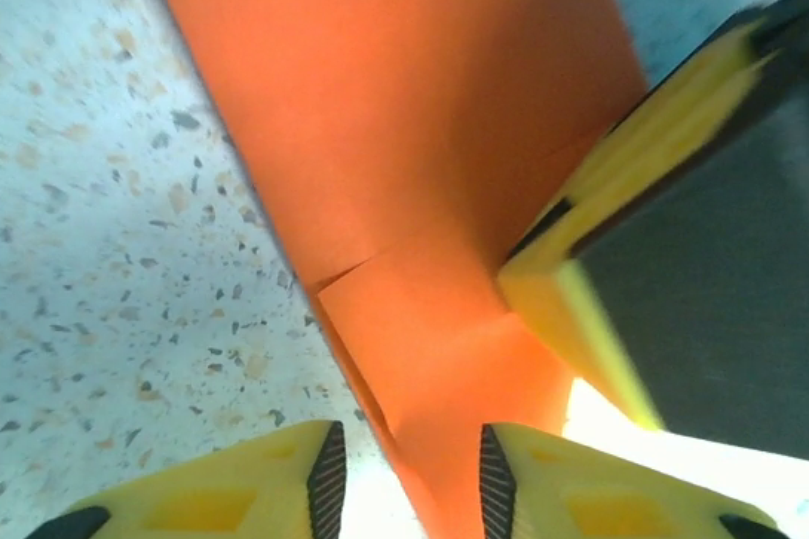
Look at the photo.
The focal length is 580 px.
How much should the hand move in the plane normal to the approach direction to point right at the orange sheet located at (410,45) (centimeters)? left 0.1 centimeters, up 5.3 centimeters
What forward advance puts the fingertips level with the orange sheet (centimeters)? 6.1 centimeters
